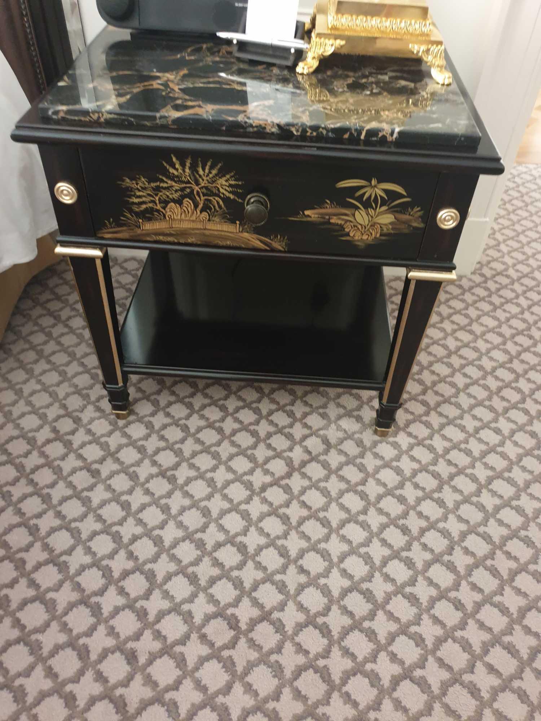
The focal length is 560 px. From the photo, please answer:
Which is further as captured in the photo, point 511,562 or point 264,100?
point 511,562

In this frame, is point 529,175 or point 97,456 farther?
point 529,175

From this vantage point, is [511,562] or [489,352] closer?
[511,562]

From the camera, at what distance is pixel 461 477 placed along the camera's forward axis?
103cm

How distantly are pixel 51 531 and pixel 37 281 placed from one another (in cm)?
69

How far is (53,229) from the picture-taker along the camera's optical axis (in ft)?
3.84

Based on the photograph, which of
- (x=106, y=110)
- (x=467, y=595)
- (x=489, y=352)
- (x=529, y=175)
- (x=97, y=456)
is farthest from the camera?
(x=529, y=175)

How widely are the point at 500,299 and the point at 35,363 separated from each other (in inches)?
44.0

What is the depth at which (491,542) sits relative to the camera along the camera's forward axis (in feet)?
3.09

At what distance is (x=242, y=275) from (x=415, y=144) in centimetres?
53

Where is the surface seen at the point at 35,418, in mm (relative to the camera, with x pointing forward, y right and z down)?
(1085, -459, 114)

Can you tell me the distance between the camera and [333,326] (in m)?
1.09

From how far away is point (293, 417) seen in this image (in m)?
1.11

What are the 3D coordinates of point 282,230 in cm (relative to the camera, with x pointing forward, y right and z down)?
(78, 2, -18)

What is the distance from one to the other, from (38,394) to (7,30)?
0.68m

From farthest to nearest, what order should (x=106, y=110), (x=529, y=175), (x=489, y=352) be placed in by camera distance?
(x=529, y=175) > (x=489, y=352) > (x=106, y=110)

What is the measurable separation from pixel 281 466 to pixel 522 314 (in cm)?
76

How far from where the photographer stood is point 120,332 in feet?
3.51

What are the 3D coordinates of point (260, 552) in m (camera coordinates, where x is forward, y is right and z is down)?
(0.91, -0.02, 0.32)

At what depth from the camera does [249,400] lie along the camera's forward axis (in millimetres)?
1135

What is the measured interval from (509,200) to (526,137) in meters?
0.51

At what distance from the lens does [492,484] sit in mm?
1021

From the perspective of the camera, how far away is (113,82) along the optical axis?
756 millimetres
